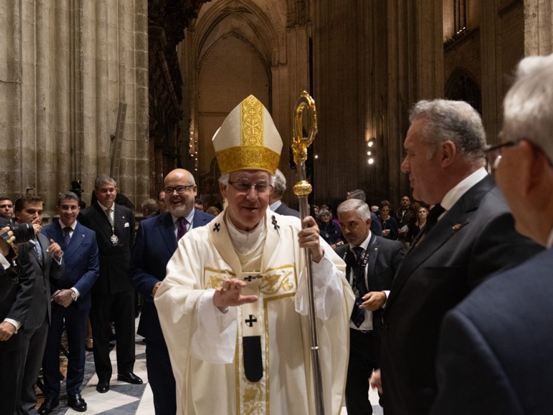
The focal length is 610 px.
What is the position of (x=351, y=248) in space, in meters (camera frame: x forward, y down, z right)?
(4.32, 0.29, 0.53)

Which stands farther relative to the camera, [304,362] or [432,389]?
[304,362]

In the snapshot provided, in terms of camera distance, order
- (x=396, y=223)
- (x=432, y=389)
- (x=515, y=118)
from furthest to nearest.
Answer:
(x=396, y=223), (x=432, y=389), (x=515, y=118)

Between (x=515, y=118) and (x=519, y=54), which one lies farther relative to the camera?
(x=519, y=54)

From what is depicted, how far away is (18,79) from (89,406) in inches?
180

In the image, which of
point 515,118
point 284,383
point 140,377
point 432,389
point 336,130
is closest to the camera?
point 515,118

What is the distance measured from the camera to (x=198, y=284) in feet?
9.62

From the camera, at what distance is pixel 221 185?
3133 mm

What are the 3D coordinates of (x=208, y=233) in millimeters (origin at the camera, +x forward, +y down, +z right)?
(3071, 130, -341)

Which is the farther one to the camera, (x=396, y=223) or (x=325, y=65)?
(x=325, y=65)

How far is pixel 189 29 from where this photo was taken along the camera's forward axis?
36.9 metres

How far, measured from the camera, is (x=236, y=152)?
10.1ft

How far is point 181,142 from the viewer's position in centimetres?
2895

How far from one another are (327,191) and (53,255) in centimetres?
2035

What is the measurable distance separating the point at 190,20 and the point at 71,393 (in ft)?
62.2

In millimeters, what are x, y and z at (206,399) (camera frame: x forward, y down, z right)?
(2768, 862, -316)

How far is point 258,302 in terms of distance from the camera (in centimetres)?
292

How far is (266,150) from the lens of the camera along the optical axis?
3.11 metres

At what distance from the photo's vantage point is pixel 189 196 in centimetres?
450

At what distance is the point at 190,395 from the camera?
2810mm

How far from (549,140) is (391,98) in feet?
57.9

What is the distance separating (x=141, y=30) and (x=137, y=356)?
17.8 ft

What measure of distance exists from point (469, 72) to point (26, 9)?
1925 cm
